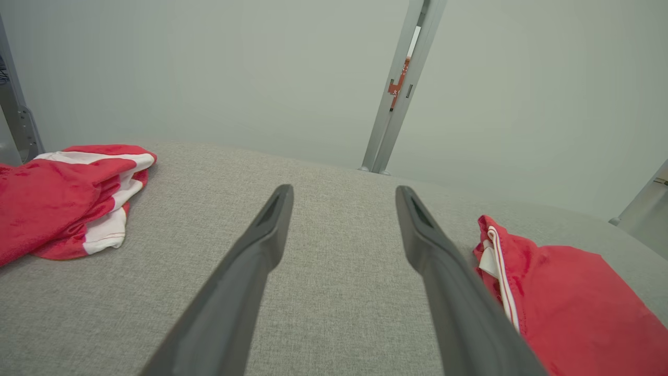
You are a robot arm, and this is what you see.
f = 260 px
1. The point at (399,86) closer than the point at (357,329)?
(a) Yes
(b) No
b
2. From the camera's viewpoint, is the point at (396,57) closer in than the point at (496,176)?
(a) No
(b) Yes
b
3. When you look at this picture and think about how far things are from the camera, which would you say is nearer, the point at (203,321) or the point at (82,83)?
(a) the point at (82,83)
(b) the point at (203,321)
b
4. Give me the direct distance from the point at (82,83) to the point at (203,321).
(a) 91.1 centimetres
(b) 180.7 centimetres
a
